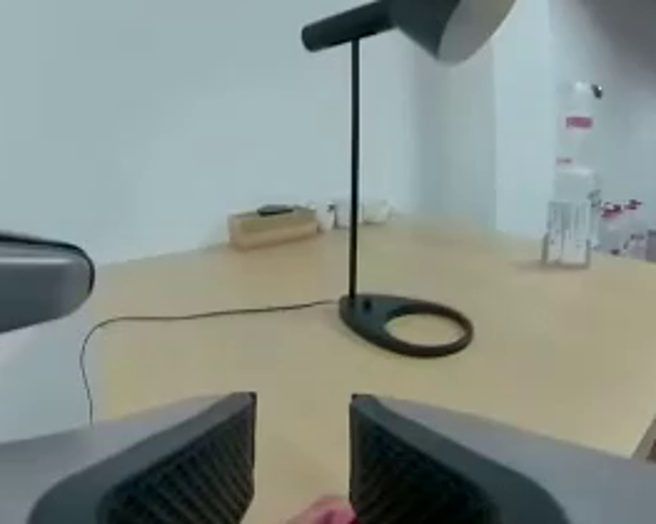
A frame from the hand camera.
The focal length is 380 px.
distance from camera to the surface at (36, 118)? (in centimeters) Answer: About 74 centimeters from the camera.
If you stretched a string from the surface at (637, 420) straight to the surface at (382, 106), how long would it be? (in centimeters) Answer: It comes to 122 centimeters.
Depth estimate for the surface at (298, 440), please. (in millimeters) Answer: It's roughly 352 millimeters from the lens.
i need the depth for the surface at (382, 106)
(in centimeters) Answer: 129 centimeters from the camera.
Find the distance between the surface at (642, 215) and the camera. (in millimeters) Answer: Somewhere near 2632 millimeters.
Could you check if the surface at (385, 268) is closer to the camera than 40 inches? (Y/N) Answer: Y
